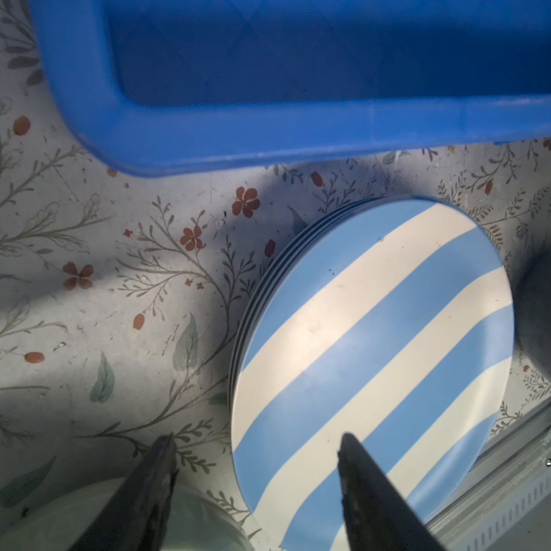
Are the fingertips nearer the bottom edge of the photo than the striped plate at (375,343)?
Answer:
Yes
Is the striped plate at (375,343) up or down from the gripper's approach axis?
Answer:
Down
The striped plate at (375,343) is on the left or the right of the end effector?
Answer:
Right
